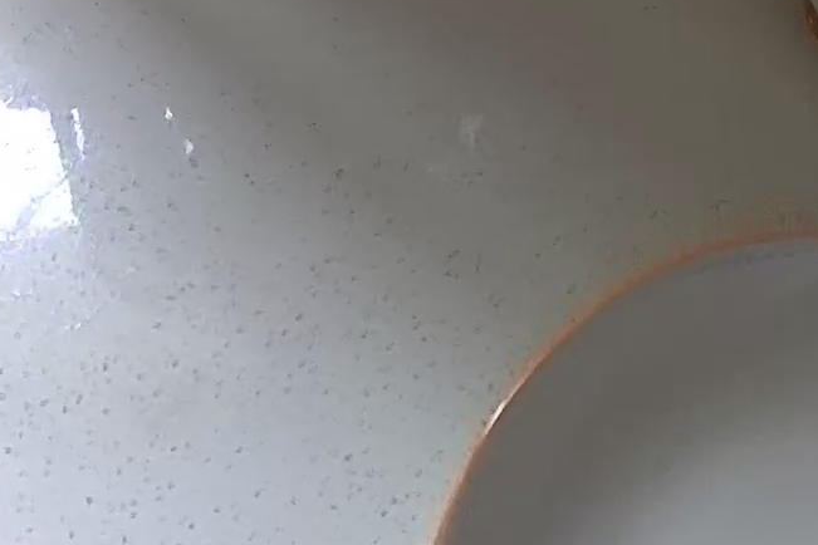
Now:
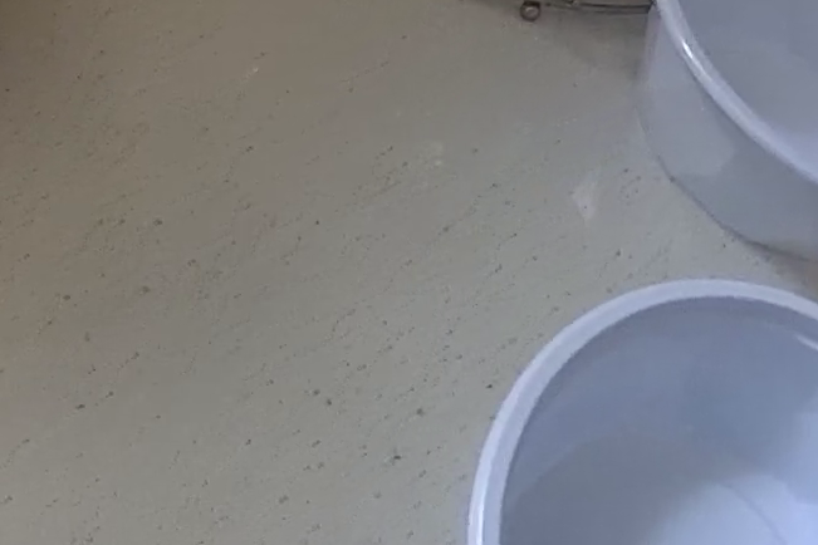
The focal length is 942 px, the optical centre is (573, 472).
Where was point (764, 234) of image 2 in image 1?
out of view
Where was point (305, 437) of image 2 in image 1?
out of view
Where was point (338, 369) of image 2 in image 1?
out of view
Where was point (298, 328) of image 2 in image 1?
out of view
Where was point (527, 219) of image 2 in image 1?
out of view
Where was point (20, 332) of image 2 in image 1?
out of view
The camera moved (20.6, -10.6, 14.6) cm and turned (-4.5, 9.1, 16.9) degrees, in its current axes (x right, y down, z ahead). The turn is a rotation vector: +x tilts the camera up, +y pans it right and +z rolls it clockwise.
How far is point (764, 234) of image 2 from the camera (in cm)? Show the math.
Match in image 1: out of view, so can't triangulate
Depth ≈ 25.1 cm
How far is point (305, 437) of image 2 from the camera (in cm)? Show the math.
Match in image 1: out of view, so can't triangulate
Depth ≈ 19.7 cm
